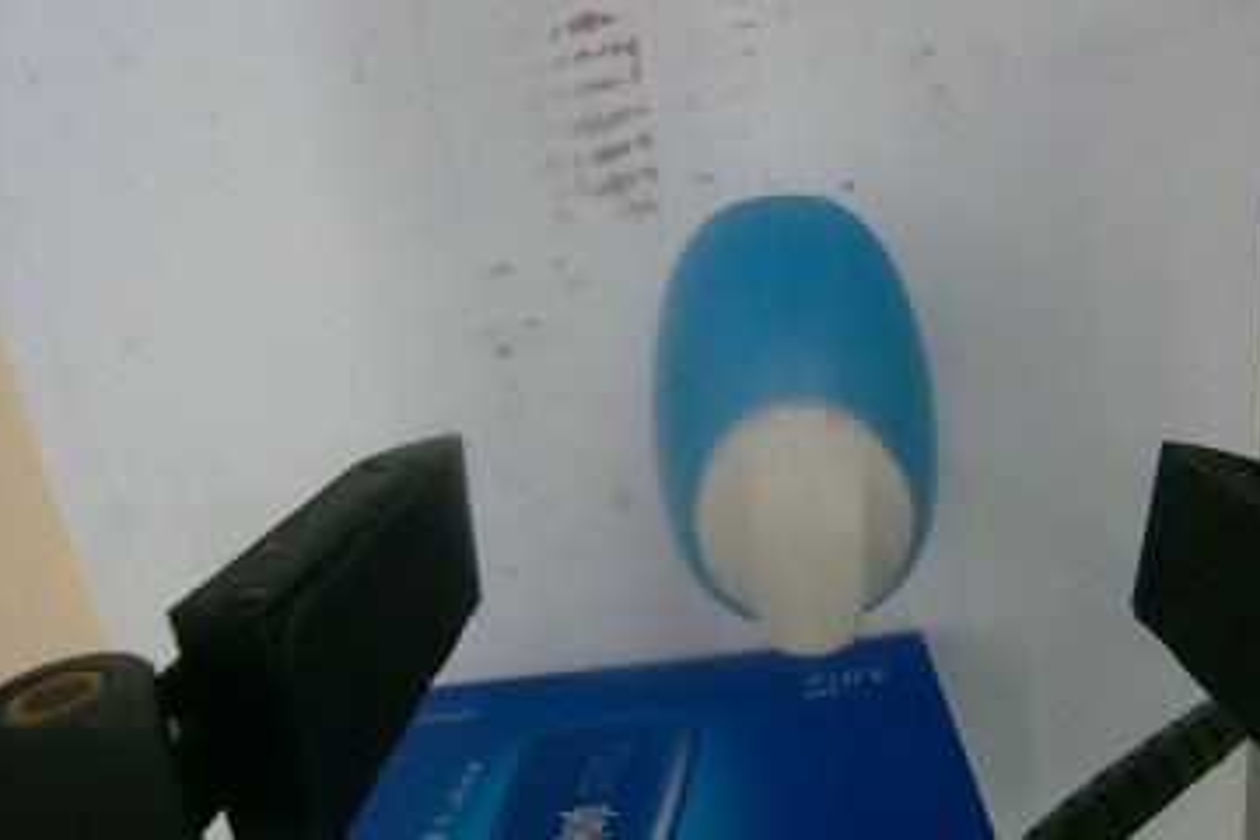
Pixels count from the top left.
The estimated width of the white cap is 33 millimeters.
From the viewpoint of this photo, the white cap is 108 millimeters away.
